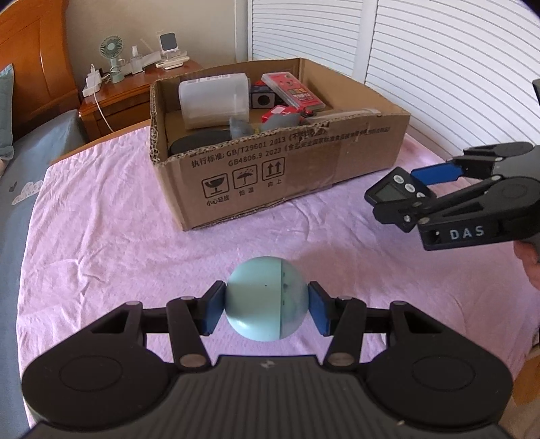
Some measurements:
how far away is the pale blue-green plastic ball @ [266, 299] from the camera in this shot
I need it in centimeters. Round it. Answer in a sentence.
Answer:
Its depth is about 13 centimetres.
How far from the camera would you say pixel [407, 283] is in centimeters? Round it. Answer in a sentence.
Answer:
It's 18 centimetres away.
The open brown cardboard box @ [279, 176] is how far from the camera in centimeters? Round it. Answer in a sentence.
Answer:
It's about 20 centimetres away.
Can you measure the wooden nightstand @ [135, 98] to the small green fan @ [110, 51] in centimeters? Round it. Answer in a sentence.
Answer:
They're about 30 centimetres apart.
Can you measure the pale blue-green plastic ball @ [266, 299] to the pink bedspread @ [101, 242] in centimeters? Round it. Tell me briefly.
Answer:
17 centimetres
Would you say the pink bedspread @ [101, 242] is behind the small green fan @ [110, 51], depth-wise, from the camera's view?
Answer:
no
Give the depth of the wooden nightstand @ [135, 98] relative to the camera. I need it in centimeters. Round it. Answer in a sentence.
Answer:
Its depth is about 67 centimetres.
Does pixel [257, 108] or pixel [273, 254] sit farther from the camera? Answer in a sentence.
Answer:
That's pixel [257, 108].
